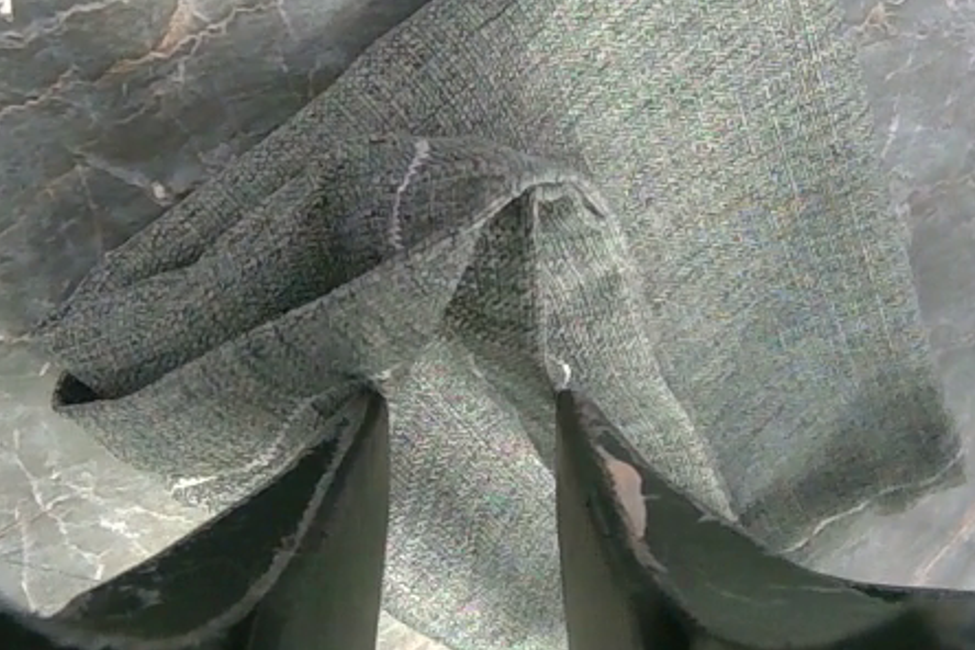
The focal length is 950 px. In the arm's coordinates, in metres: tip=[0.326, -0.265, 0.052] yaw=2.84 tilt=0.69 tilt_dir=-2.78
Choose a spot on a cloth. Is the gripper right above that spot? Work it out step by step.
Cloth: pixel (572, 200)
Spot straight below the gripper: (349, 307)
Gap right in the picture: about 0.033 m
Gap up in the picture: about 0.023 m
Picture right, in the arm's axes = (cos(yaw), sin(yaw)) = (cos(2.84), sin(2.84)) = (-0.955, 0.297)
Picture up, in the arm's axes = (-sin(yaw), cos(yaw)) = (-0.297, -0.955)
Move = gap right * picture right + gap up * picture up = 0.033 * (-0.955, 0.297) + 0.023 * (-0.297, -0.955) = (-0.038, -0.012) m
Target = tip + move = (0.326, -0.265) + (-0.038, -0.012) = (0.288, -0.277) m
Length of the move = sqrt((-0.038)^2 + (-0.012)^2) = 0.040 m
Lined up (within 0.02 m)? 0.040 >= 0.02, so no
